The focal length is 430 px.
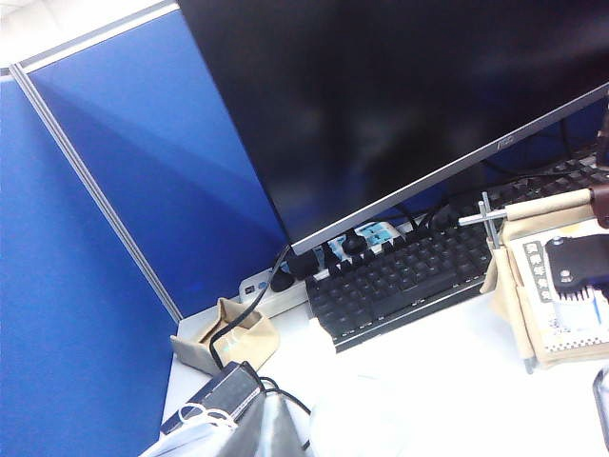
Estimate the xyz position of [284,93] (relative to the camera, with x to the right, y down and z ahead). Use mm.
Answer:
(-29, -143, 456)

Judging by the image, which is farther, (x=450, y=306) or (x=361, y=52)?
(x=450, y=306)

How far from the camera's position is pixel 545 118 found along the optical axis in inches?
22.48

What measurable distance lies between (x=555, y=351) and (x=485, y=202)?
155 millimetres

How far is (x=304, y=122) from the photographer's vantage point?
47.2 centimetres

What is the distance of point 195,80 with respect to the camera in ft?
2.001

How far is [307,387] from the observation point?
517mm

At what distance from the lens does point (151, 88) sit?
599 millimetres

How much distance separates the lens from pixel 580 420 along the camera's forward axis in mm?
367

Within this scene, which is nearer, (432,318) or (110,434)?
(110,434)

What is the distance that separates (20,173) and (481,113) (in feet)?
1.770

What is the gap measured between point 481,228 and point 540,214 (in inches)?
7.05

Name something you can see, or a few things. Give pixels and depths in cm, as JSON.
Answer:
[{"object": "power strip", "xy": [277, 296], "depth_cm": 65.3}, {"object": "black keyboard", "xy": [400, 281], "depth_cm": 56.5}]

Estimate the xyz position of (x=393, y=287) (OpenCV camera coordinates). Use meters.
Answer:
(0.105, 0.075, 0.560)

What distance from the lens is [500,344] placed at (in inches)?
18.40

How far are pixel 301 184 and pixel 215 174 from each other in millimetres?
225

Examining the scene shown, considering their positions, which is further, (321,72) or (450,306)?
(450,306)

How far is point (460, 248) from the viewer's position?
56.5 cm
